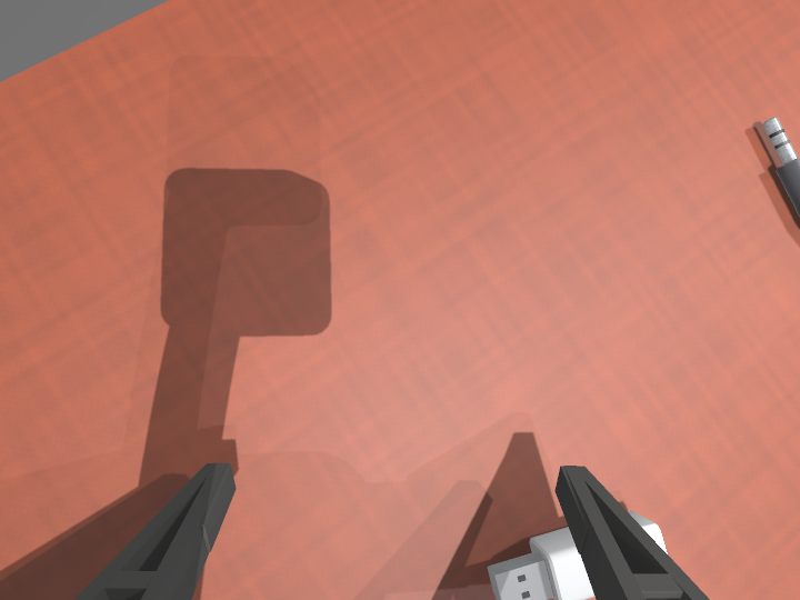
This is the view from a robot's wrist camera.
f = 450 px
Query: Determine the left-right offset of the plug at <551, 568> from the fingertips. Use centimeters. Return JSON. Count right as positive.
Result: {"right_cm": 3.4}
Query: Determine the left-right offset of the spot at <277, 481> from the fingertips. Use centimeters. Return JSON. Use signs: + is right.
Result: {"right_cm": -2.8}
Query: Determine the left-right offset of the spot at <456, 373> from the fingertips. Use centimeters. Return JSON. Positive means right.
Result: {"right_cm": 1.5}
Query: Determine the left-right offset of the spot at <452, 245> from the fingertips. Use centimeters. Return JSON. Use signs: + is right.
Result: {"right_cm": 1.5}
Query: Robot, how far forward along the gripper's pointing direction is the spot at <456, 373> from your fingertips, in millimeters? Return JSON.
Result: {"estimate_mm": 26}
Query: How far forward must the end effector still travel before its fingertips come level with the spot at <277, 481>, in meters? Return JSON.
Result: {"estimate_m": 0.008}
